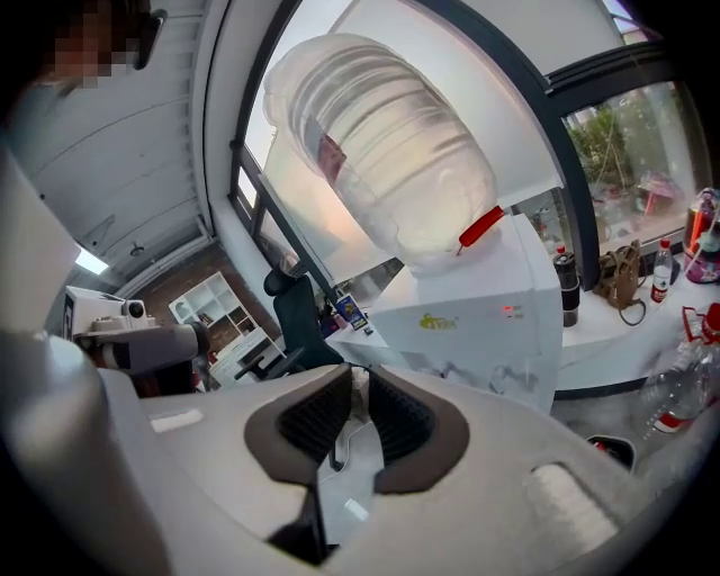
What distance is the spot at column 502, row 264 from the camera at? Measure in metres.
0.173 m.
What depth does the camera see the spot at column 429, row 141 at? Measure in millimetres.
Its depth is about 156 mm.
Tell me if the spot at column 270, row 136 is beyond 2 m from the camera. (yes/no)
no
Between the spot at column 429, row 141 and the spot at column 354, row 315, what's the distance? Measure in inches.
My estimate is 47.3 in.
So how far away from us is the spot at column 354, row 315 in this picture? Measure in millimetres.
It's 1280 mm away.
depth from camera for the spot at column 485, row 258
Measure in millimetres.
It's roughly 206 mm from the lens.
